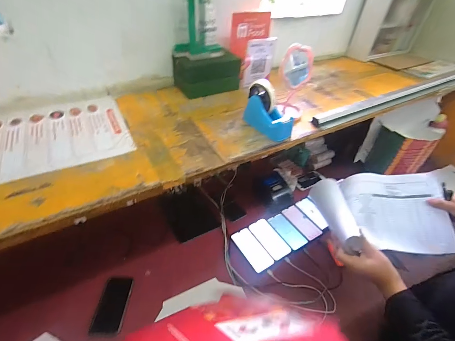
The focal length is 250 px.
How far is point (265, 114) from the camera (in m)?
0.59
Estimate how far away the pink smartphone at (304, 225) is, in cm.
96.0
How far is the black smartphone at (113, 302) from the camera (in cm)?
70.2
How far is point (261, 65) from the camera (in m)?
0.79
